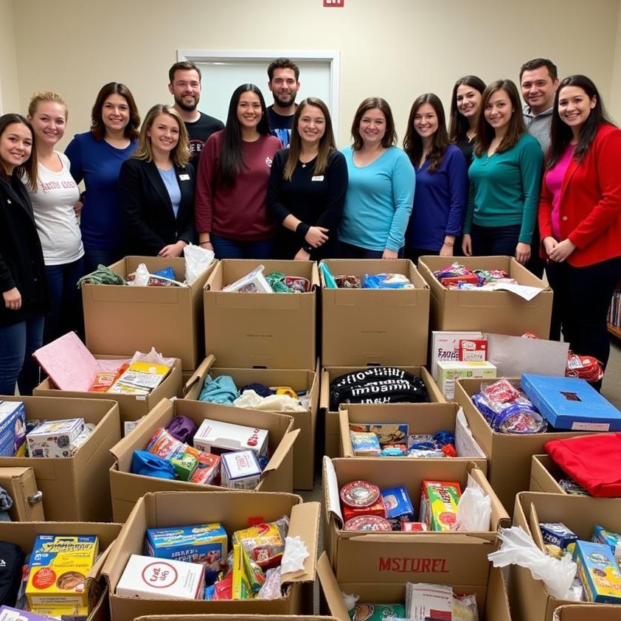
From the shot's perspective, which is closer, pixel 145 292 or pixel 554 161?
pixel 145 292

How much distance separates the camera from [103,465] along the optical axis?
2055 millimetres

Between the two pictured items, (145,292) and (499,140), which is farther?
(499,140)

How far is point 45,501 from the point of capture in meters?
1.88

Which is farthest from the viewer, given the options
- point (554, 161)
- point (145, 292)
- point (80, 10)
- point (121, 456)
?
point (80, 10)

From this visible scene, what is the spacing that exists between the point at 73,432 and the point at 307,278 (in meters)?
1.29

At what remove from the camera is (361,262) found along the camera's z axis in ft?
9.87

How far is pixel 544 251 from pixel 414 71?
3333 mm

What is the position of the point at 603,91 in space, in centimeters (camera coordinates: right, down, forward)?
(259, -193, 607)

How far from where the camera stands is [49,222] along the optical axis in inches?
115

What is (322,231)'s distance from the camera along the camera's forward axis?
314 cm

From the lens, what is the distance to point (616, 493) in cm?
172

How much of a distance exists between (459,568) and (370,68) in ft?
17.0

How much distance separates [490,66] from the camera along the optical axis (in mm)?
5963

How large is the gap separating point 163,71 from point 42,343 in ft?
12.2

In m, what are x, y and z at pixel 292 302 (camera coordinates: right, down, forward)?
(-0.07, -0.03, 2.56)

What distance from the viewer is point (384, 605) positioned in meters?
1.60

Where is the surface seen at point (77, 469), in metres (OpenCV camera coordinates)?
(-0.65, 0.44, 1.86)

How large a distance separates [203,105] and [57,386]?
4.33 metres

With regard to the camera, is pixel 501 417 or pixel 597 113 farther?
pixel 597 113

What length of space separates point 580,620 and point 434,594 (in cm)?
33

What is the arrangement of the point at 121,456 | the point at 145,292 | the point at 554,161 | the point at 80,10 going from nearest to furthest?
1. the point at 121,456
2. the point at 145,292
3. the point at 554,161
4. the point at 80,10

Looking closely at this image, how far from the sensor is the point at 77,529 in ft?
5.36
